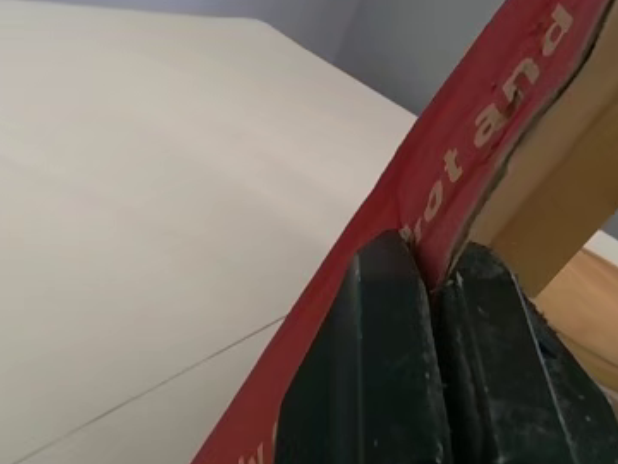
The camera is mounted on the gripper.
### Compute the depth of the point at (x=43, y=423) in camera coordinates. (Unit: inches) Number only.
9.6

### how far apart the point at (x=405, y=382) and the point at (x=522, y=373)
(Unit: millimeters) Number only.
12

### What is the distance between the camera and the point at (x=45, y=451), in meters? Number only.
0.235

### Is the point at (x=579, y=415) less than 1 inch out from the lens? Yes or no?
no

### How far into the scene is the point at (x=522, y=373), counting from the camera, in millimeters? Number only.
64

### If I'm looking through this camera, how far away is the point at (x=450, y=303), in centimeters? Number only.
7.3

